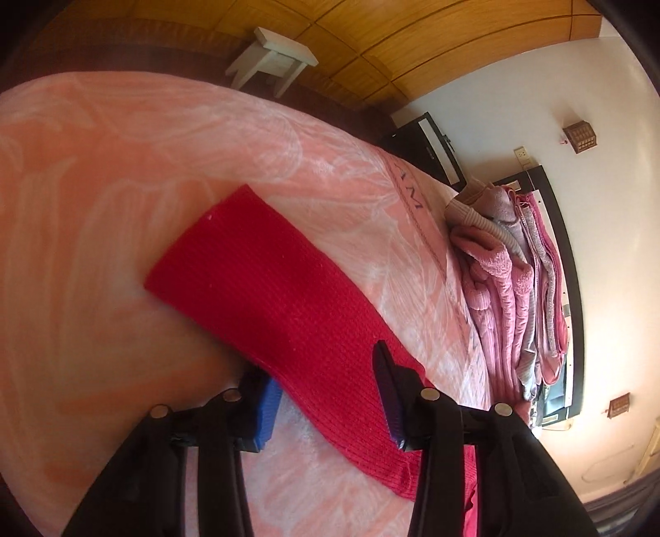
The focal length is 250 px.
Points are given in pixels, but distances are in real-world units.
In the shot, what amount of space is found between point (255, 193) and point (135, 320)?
9.8 centimetres

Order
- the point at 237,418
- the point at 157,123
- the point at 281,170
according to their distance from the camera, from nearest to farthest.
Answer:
the point at 237,418
the point at 157,123
the point at 281,170

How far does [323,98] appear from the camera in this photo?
117.4 centimetres

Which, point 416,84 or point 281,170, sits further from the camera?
point 416,84

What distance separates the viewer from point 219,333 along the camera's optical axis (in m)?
0.094

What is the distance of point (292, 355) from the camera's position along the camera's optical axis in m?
0.112

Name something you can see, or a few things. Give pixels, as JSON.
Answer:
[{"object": "white stool", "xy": [276, 58]}, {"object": "bedspread", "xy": [83, 207]}]

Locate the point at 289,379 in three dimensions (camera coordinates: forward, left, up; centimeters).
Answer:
(10.6, 1.8, -4.4)

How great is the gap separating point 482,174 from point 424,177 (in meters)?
1.325

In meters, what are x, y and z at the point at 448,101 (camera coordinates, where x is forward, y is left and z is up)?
(1.352, -0.870, 1.303)

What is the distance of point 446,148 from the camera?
1.153 metres

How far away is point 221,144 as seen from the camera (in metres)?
0.129

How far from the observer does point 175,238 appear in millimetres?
95

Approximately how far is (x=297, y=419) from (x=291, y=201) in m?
0.128

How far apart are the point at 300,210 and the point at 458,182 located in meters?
1.379

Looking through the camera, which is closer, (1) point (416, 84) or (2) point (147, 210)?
(2) point (147, 210)

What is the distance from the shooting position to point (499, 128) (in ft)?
3.941

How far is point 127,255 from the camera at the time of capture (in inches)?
3.01
